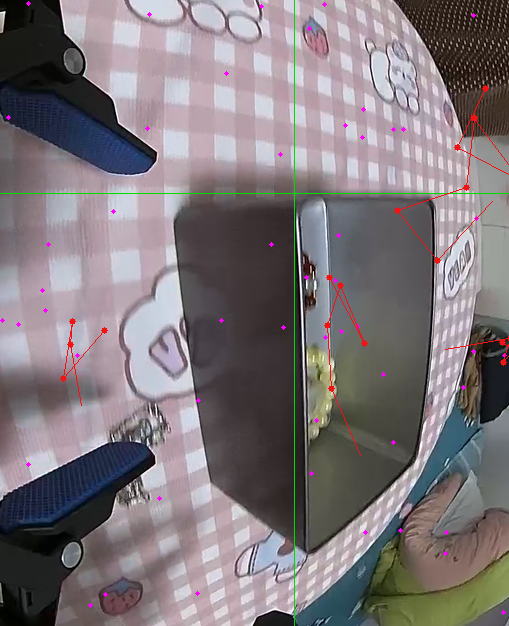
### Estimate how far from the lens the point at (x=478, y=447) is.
147.1 centimetres

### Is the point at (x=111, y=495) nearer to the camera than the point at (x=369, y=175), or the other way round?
the point at (x=111, y=495)

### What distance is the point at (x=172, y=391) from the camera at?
16.5 centimetres

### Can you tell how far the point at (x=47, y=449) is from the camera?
12.9 centimetres

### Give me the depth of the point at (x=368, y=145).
22.7 centimetres

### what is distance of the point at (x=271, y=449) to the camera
13.3 centimetres

